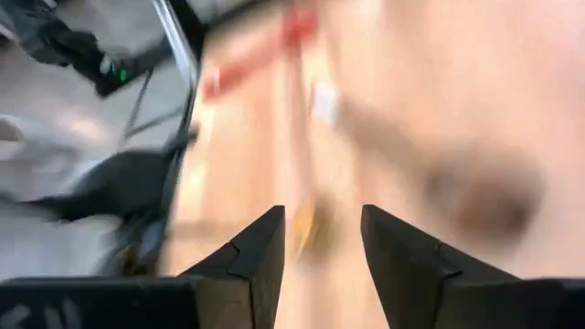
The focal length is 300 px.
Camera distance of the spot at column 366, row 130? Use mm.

roughly 287 mm

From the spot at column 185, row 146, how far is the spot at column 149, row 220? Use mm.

roughly 111 mm

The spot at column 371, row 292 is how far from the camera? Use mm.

roughly 212 mm

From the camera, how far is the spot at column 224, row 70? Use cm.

roughly 47.2 cm

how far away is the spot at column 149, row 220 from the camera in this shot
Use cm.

roughly 34.9 cm

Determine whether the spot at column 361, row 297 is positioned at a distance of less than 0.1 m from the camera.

no

